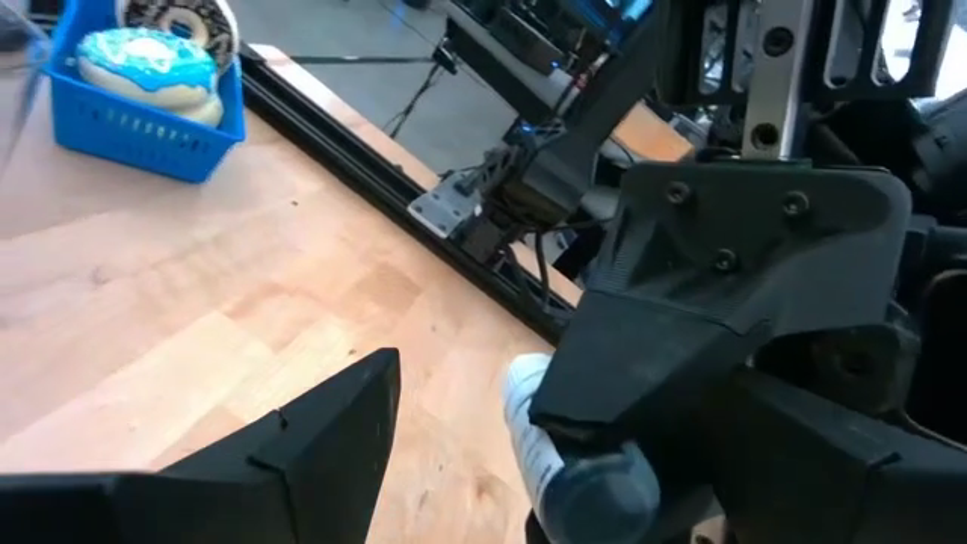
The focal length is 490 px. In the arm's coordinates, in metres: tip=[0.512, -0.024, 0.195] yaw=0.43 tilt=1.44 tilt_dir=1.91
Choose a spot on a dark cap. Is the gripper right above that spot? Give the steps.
Dark cap: pixel (600, 500)
Where the gripper would land: (532, 362)
Error right in the image ~ 0.005 m
Error up in the image ~ -0.037 m
Image right, in the arm's axes = (cos(yaw), sin(yaw)) = (cos(0.43), sin(0.43)) = (0.909, 0.417)
Image up, in the arm's axes = (-sin(yaw), cos(yaw)) = (-0.417, 0.909)
Move = error right * image right + error up * image up = 0.005 * (0.909, 0.417) + (-0.037) * (-0.417, 0.909) = (0.020, -0.032) m
New position = tip + move = (0.512, -0.024) + (0.020, -0.032) = (0.532, -0.056) m
Length of the move = sqrt(0.020**2 + (-0.032)**2) = 0.038 m
Lined up (within 0.02 m)? 0.038 >= 0.02, so no
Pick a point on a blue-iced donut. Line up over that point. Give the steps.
Blue-iced donut: pixel (144, 68)
Where the gripper would land: (532, 362)
Error right in the image ~ -0.213 m
Error up in the image ~ 0.258 m
Image right, in the arm's axes = (cos(yaw), sin(yaw)) = (cos(0.43), sin(0.43)) = (0.909, 0.417)
Image up, in the arm's axes = (-sin(yaw), cos(yaw)) = (-0.417, 0.909)
Move = error right * image right + error up * image up = -0.213 * (0.909, 0.417) + 0.258 * (-0.417, 0.909) = (-0.301, 0.146) m
New position = tip + move = (0.512, -0.024) + (-0.301, 0.146) = (0.211, 0.122) m
Length of the move = sqrt((-0.301)**2 + 0.146**2) = 0.335 m
Lined up already (within 0.02 m)? 0.335 >= 0.02, so no
